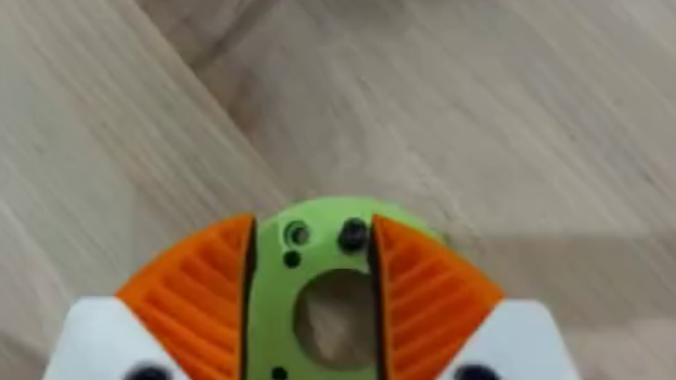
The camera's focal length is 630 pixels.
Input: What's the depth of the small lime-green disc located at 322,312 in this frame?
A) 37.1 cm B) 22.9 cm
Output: B) 22.9 cm
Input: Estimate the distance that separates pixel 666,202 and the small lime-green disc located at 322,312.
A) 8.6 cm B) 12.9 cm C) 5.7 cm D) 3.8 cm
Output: B) 12.9 cm
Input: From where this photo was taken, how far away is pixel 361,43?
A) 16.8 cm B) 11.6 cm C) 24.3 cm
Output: C) 24.3 cm
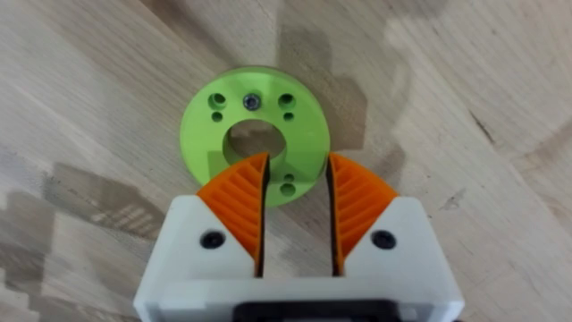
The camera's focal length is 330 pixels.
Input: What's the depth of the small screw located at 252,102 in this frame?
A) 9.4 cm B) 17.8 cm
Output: B) 17.8 cm
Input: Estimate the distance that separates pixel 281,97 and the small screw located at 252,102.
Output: 1.6 cm.
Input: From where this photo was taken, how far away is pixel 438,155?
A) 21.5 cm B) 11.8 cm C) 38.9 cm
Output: A) 21.5 cm
